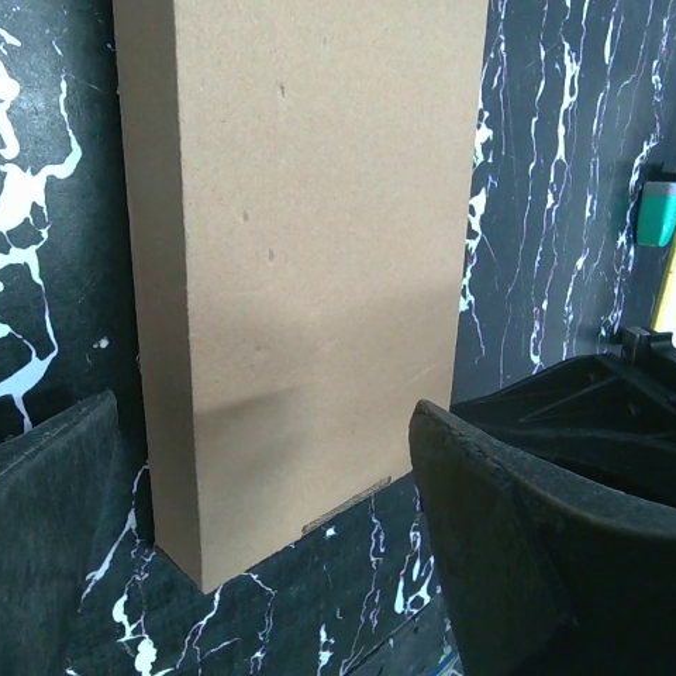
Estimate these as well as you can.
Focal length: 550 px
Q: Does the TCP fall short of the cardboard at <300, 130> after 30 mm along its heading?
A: Yep
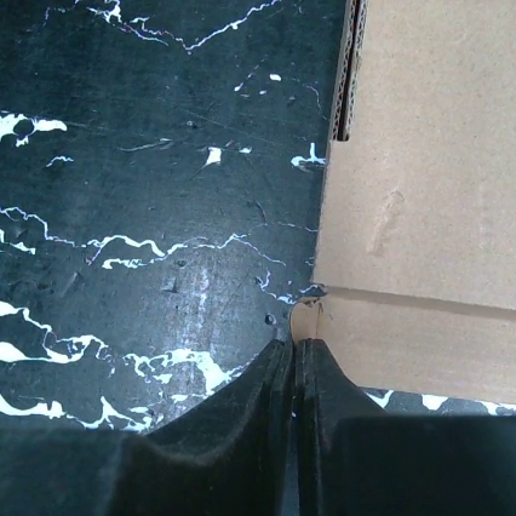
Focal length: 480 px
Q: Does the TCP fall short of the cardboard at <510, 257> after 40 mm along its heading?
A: Nope
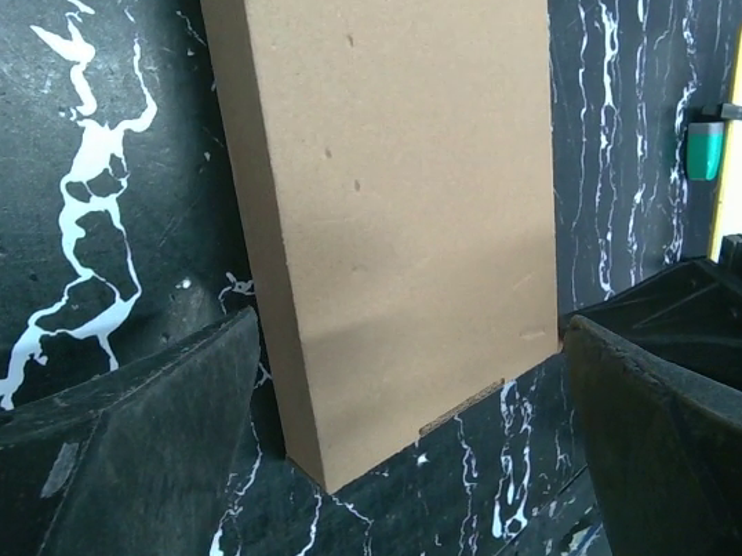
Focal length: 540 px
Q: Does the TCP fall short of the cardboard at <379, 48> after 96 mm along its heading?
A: Nope
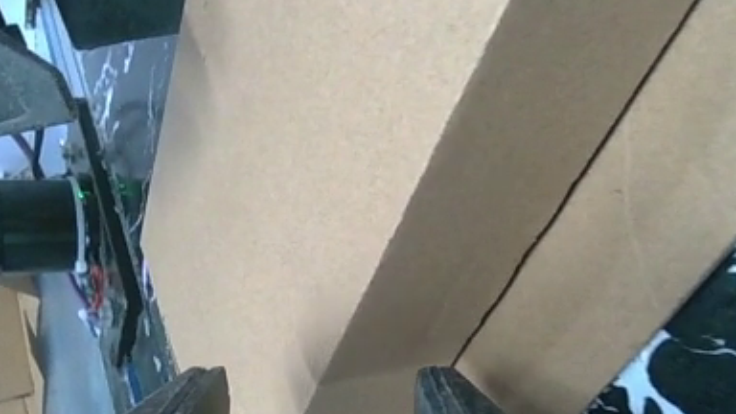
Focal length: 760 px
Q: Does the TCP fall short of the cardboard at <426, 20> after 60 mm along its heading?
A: Nope
